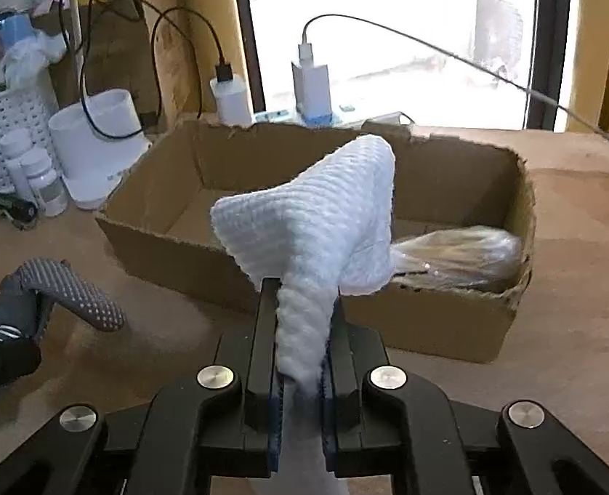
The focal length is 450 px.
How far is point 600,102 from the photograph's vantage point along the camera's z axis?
766 mm

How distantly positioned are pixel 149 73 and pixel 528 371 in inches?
17.66

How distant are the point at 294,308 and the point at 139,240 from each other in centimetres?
19.6

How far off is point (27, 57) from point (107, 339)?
0.293 metres

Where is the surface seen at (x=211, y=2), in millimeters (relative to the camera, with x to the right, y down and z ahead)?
(-119, -305, 494)

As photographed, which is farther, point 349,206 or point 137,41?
point 137,41

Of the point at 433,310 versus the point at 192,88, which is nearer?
the point at 433,310

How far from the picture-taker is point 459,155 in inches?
11.07

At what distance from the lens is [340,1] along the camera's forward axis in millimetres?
1840

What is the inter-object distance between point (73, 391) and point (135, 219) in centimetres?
13.2

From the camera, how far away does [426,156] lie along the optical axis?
291 mm

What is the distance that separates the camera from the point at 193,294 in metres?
0.295

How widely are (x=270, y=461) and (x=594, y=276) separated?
0.277 m

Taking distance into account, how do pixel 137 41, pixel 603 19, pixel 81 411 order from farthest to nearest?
pixel 603 19 > pixel 137 41 > pixel 81 411

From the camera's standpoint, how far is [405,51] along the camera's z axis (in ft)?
6.719

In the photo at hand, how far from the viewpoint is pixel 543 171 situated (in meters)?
0.356

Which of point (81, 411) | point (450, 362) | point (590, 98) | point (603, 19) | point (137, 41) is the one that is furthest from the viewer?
point (590, 98)

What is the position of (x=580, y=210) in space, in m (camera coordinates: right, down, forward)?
(0.222, -0.021, 0.311)

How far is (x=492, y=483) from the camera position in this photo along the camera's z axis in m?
0.069

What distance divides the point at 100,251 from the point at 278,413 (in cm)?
30.8

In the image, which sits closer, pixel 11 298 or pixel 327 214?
pixel 327 214

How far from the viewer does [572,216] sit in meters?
0.309

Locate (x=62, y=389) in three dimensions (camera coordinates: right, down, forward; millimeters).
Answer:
(-151, 97, 246)
